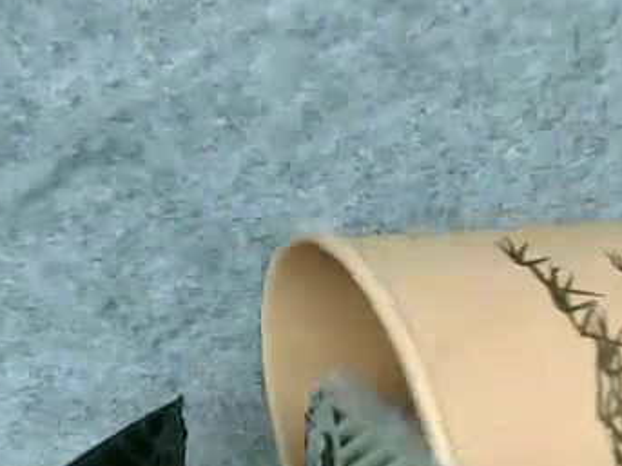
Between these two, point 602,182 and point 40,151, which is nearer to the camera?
point 40,151

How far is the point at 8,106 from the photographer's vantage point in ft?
0.420

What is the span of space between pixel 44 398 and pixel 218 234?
0.167 feet

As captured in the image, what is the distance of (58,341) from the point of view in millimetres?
154

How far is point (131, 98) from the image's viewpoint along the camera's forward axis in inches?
5.22

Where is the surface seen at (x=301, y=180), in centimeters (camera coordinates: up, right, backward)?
(0.9, -0.2, -14.9)

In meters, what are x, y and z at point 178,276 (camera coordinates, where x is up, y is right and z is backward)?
(-0.008, -0.025, -0.153)

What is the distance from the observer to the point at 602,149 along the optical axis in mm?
162

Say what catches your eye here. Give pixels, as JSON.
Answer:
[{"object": "paper cup", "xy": [541, 379]}]

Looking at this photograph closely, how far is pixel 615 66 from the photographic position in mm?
153

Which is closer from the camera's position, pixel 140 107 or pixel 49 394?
pixel 140 107

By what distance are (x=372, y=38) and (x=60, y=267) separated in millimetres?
67

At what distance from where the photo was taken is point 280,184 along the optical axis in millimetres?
148

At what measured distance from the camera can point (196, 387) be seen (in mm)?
168

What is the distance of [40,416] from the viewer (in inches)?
6.41

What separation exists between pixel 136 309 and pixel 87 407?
0.088 ft

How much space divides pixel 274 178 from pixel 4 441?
0.080 metres
